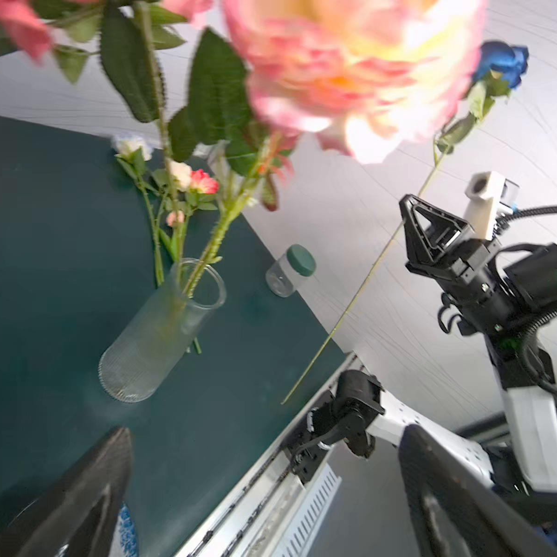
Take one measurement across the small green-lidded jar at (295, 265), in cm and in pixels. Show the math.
Physical size ≈ 12.9 cm
Edge pixels: (271, 290), (309, 252)
Apparent size = √((309 - 271)² + (290 - 252)²) = 54 px
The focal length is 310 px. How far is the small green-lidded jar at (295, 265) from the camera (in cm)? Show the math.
Distance = focal length · physical size / apparent size = 310 · 12.9 / 54 = 74.1 cm
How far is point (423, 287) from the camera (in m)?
0.75
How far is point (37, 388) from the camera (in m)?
0.36
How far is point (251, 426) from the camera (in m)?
0.51
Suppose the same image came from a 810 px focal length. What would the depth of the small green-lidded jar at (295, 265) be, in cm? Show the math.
Distance = focal length · physical size / apparent size = 810 · 12.9 / 54 = 193.5 cm
